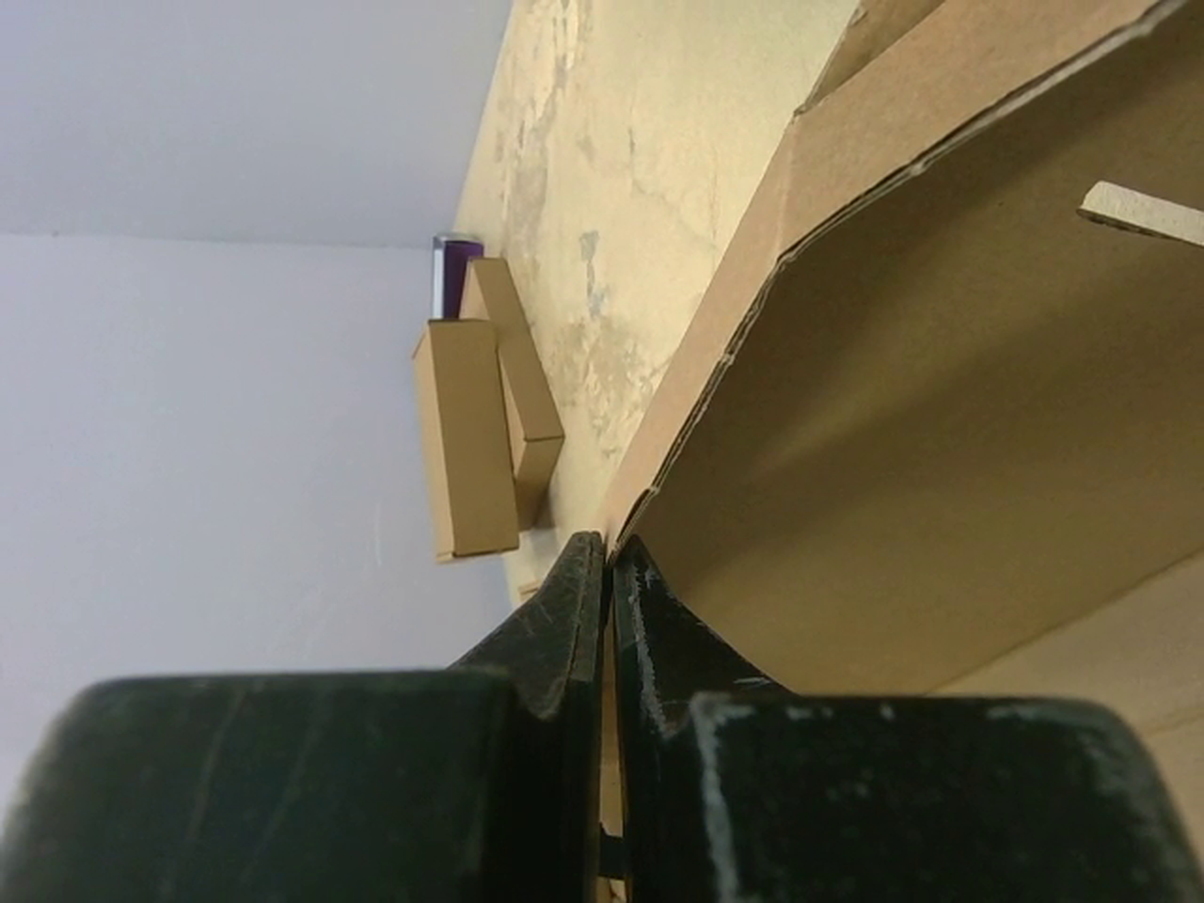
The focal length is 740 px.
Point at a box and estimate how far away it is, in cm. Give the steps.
Position in the image: (461, 412)
Edge pixels: (450, 322), (478, 553)
Size in pixels = √((478 − 450)² + (553 − 322)²) = 233 px
Real size ≈ 17.7 cm
Depth = focal length × real size ÷ size in pixels = 740 × 17.7 ÷ 233 = 56.2 cm
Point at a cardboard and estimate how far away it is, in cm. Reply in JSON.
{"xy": [917, 446], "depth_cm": 14.2}
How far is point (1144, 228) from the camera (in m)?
0.108
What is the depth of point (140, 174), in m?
0.668
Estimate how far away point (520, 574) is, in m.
0.700
